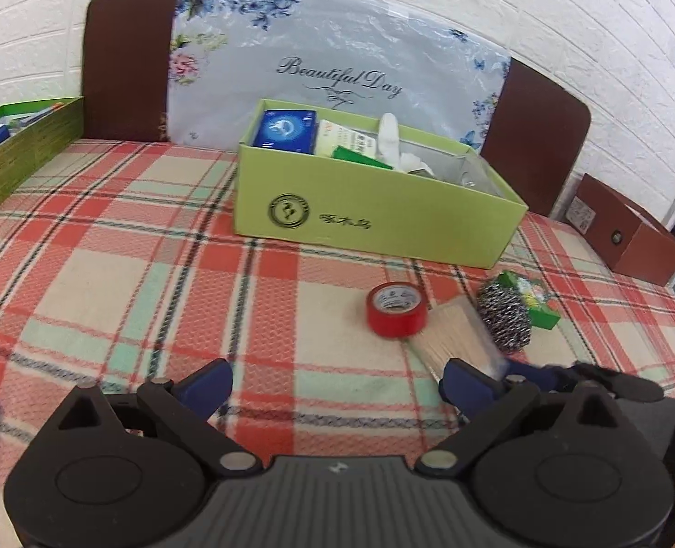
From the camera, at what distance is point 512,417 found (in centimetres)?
7.2

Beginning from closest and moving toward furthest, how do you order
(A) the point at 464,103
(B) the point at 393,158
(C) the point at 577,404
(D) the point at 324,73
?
(C) the point at 577,404
(B) the point at 393,158
(D) the point at 324,73
(A) the point at 464,103

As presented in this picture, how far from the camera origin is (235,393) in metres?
0.186

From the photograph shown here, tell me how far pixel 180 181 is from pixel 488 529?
39.4cm

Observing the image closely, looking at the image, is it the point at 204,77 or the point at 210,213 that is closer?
the point at 210,213

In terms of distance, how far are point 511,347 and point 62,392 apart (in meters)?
0.322

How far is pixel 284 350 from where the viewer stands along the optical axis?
8.63 inches

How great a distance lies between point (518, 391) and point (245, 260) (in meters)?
0.235

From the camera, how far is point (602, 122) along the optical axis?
1.503 feet

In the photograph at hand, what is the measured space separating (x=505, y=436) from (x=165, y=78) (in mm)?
519

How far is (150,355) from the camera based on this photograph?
188 millimetres

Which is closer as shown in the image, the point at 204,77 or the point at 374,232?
the point at 374,232

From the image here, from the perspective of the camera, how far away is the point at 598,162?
0.513 metres

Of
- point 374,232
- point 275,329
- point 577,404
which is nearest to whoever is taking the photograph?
point 577,404

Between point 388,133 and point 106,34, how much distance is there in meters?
0.438

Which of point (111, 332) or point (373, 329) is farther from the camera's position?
point (373, 329)

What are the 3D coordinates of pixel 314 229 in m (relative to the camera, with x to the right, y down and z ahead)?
(-0.020, -0.039, 0.297)

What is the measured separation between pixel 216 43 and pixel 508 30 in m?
0.424

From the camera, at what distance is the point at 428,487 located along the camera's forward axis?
0.052 m

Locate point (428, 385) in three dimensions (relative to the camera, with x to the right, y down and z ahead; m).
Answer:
(0.063, 0.077, 0.221)

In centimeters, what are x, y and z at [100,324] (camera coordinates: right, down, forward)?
(-16.2, 3.4, 19.1)

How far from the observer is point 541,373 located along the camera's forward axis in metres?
0.192

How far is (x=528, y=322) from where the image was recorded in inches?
9.89
